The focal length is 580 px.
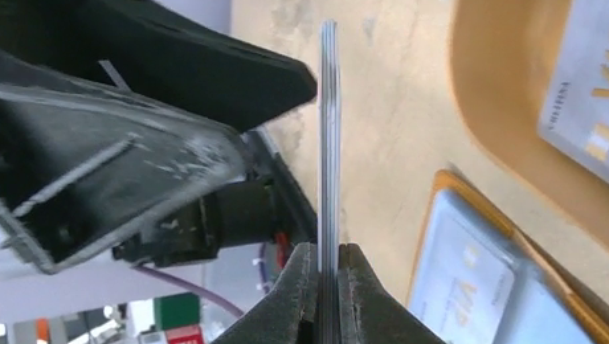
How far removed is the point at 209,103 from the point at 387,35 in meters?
0.17

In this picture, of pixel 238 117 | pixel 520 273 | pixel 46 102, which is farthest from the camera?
pixel 520 273

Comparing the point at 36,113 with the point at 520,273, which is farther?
the point at 520,273

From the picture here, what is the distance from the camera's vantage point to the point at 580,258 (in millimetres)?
223

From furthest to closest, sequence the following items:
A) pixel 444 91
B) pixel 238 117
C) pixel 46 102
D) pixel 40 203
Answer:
pixel 444 91, pixel 238 117, pixel 40 203, pixel 46 102

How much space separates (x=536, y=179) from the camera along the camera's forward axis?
0.620ft

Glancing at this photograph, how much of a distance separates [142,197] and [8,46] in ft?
0.25

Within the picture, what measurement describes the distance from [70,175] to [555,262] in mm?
190

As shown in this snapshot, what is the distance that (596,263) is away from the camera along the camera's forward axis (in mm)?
216

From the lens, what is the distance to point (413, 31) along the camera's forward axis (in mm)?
321

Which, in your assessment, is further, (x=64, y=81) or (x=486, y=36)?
(x=486, y=36)

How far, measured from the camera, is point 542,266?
240 millimetres

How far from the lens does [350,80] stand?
405 millimetres

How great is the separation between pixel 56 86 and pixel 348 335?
0.12 m

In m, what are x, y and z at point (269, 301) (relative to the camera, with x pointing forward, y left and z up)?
(0.102, 0.006, -0.023)

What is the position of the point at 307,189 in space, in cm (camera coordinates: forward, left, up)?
(51.9, -0.4, -1.6)

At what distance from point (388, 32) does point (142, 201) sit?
0.22 meters

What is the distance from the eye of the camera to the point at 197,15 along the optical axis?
0.74 m

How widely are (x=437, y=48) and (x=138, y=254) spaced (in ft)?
1.01

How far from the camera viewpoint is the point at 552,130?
20.2cm

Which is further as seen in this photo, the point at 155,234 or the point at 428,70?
the point at 155,234

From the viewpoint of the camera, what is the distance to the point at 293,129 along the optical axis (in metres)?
0.53

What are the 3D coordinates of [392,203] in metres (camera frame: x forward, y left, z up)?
(0.367, -0.057, -0.020)
